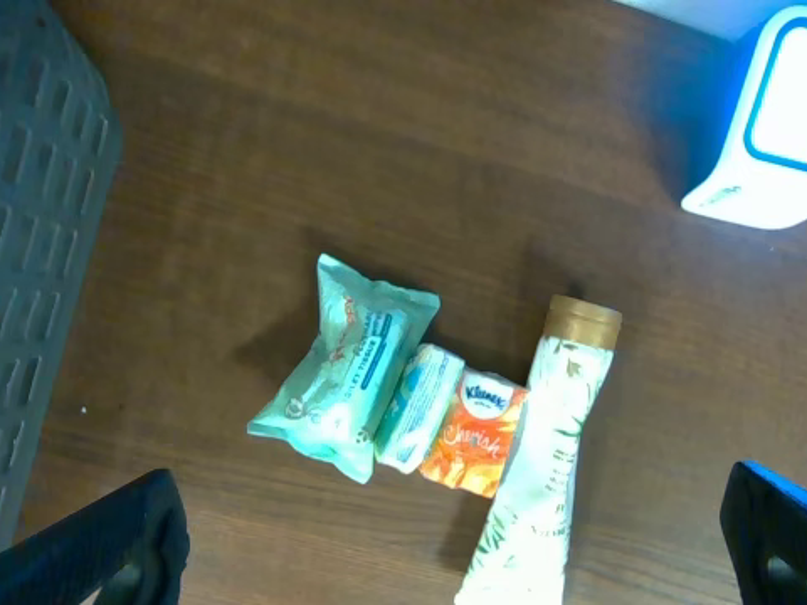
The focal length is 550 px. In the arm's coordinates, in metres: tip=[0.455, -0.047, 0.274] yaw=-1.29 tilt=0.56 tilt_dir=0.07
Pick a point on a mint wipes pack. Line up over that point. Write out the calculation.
Mint wipes pack: pixel (323, 414)
Spot straight below the gripper: (404, 395)
Offset right in the image ≈ -0.047 m
Offset up in the image ≈ -0.011 m
Image right, in the arm's axes = (cos(yaw), sin(yaw)) = (cos(-1.29), sin(-1.29)) = (0.277, -0.961)
Image up, in the arm's axes = (-sin(yaw), cos(yaw)) = (0.961, 0.277)
Move = offset right · image right + offset up · image up = -0.047 · (0.277, -0.961) + (-0.011) · (0.961, 0.277) = (-0.024, 0.042) m
Target = tip + move = (0.455, -0.047) + (-0.024, 0.042) = (0.431, -0.005) m
Distance to move = √((-0.024)² + 0.042²) = 0.048 m
Lined up before the move (within 0.02 m)? 0.048 ≥ 0.02, so no
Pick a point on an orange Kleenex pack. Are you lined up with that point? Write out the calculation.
Orange Kleenex pack: pixel (473, 446)
Spot straight below the gripper: (404, 395)
Offset right in the image ≈ 0.044 m
Offset up in the image ≈ -0.034 m
Image right, in the arm's axes = (cos(yaw), sin(yaw)) = (cos(-1.29), sin(-1.29)) = (0.277, -0.961)
Image up, in the arm's axes = (-sin(yaw), cos(yaw)) = (0.961, 0.277)
Move = offset right · image right + offset up · image up = 0.044 · (0.277, -0.961) + (-0.034) · (0.961, 0.277) = (-0.020, -0.052) m
Target = tip + move = (0.455, -0.047) + (-0.020, -0.052) = (0.435, -0.099) m
Distance to move = √((-0.020)² + (-0.052)²) = 0.056 m
Lined up (within 0.02 m)? 0.056 ≥ 0.02, so no
